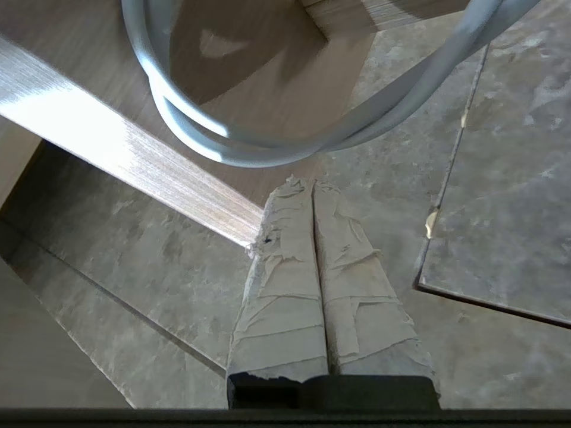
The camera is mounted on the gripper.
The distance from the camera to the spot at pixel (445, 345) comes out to 18 cm.
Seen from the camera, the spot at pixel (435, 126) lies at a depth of 24 cm.
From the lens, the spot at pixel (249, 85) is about 14 cm away.
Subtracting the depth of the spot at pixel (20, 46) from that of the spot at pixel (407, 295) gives 12 cm.
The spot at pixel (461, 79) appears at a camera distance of 24 cm.
